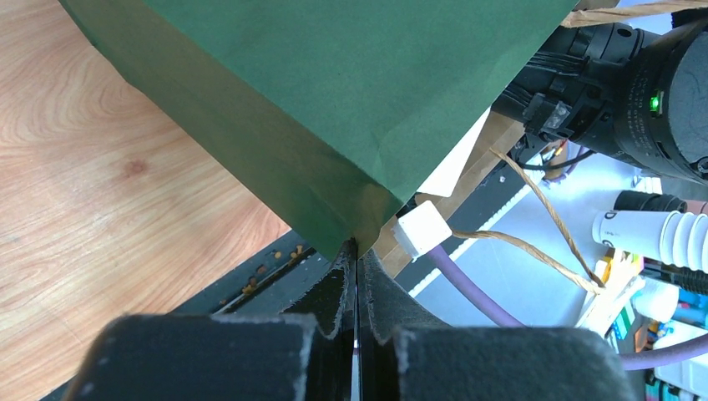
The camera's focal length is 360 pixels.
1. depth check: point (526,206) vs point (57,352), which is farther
point (526,206)
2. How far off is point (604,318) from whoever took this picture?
approx. 66.3 centimetres
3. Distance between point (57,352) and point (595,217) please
approx. 78.3 centimetres
